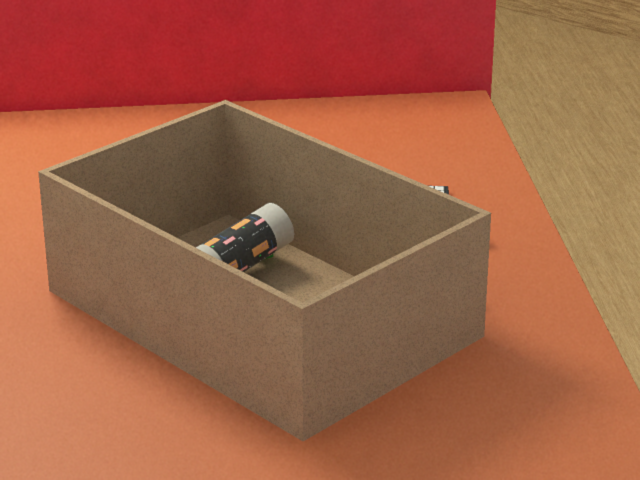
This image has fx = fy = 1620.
Question: I need to know if the spot at pixel (45,447) is closer than 1 m to the camera. Yes or no?
Answer: no

Question: How far from the spot at pixel (45,447) is the spot at pixel (290,445) in m? Tell me briefly.
Answer: ~0.35 m

Question: What's the range from the camera to the spot at pixel (0,378) in m? Tell me briefly.
Answer: Depth: 2.46 m.

Question: quick q: the spot at pixel (186,205) under 2 m from the cam? Yes or no?
Answer: no

Question: Compute the depth of the spot at pixel (290,445) in camera coordinates. Give it in m. Tell me briefly.
Answer: It's about 2.30 m away.

Question: From the camera, how far is the spot at pixel (399,260) in m? Tell me briefly.
Answer: About 2.33 m from the camera.

